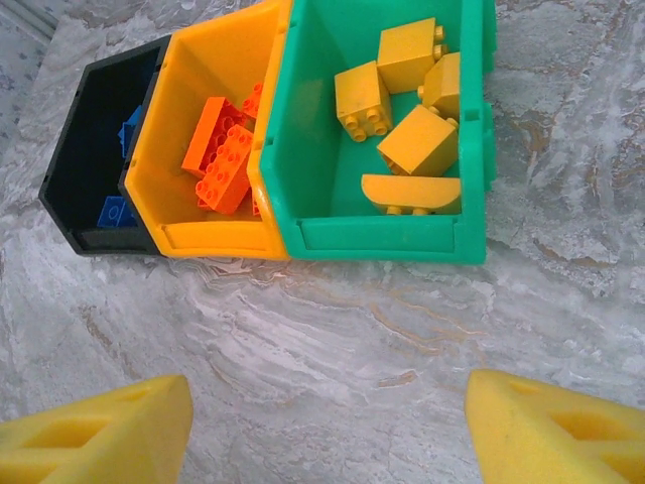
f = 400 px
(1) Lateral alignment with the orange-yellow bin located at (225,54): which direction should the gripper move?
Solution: Left
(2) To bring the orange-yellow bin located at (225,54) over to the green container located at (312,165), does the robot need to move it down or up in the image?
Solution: Down
